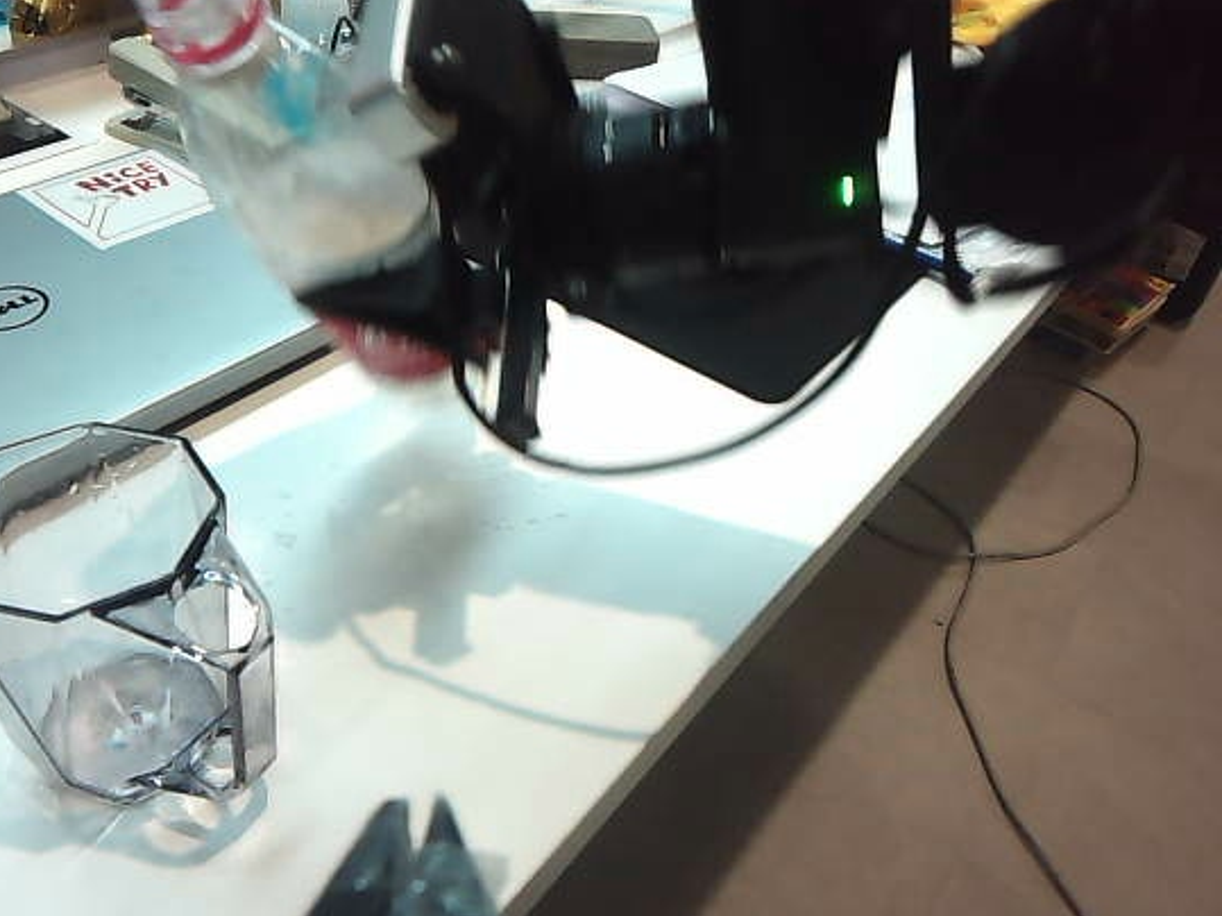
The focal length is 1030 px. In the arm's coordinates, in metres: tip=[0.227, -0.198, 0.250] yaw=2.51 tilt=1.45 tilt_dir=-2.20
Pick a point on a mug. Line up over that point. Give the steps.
Mug: at (114, 608)
Spot straight below the gripper: below the image
Error right in the image: about -0.095 m
Error up in the image: about 0.135 m
Image right, in the arm's axes = (cos(yaw), sin(yaw)) = (cos(2.51), sin(2.51)) = (-0.807, 0.590)
Image up, in the arm's axes = (-sin(yaw), cos(yaw)) = (-0.590, -0.807)
Move = error right * image right + error up * image up = -0.095 * (-0.807, 0.590) + 0.135 * (-0.590, -0.807) = (-0.003, -0.165) m
Target = tip + move = (0.227, -0.198) + (-0.003, -0.165) = (0.224, -0.363) m
Length of the move = sqrt((-0.003)^2 + (-0.165)^2) = 0.165 m
Lined up already (within 0.02 m)? 0.165 >= 0.02, so no
